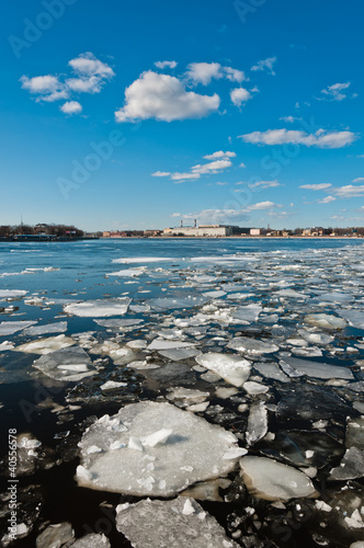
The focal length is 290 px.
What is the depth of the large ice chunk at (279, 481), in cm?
143.7
